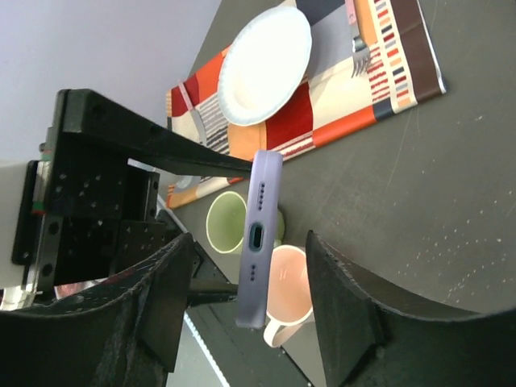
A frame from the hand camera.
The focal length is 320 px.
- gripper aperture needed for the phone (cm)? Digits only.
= 1.2
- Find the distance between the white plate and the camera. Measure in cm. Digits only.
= 55.5
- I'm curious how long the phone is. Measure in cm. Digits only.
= 7.0
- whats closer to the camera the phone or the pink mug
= phone
